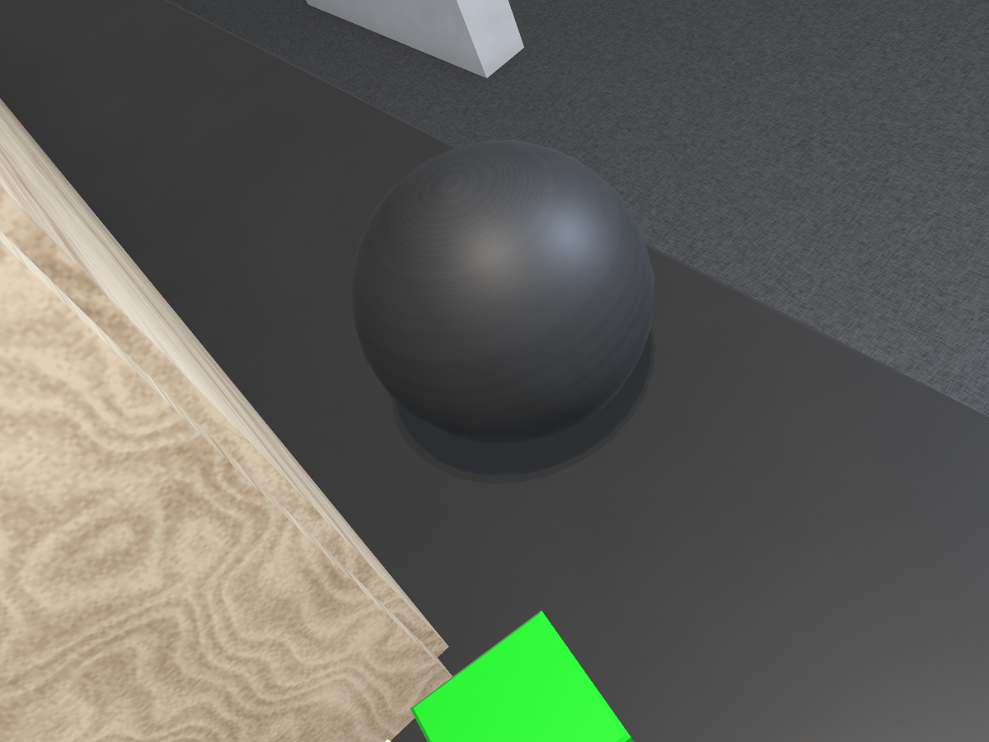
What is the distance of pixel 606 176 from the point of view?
145.4 centimetres

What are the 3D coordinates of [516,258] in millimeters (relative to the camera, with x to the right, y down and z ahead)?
(4, -23, 181)

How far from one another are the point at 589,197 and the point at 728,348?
0.063m

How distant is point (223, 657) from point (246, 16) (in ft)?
7.721

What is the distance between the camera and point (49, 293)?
0.103m

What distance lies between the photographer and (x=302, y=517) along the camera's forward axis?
0.512ft

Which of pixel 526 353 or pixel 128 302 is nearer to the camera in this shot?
pixel 128 302

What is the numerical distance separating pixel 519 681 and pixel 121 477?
75 mm

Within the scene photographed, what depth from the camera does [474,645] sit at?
8.03 inches

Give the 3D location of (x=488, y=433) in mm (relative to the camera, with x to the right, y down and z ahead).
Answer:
(-1, 14, 201)

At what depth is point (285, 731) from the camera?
17.2 centimetres

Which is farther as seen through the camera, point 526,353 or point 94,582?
point 526,353

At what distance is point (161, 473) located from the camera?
12.4 centimetres

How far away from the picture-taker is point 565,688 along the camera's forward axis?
0.497 feet

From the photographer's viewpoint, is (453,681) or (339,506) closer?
(453,681)

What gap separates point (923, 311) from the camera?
111.5 centimetres

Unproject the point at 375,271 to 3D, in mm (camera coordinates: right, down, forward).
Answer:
(-26, -21, 194)

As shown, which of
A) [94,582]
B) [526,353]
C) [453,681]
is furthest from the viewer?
[526,353]

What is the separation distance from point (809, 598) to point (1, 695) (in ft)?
0.483

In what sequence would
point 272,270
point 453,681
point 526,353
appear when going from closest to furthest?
point 453,681, point 526,353, point 272,270

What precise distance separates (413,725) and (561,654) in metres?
0.059

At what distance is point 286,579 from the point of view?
151 mm

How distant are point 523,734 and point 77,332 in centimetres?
9.4
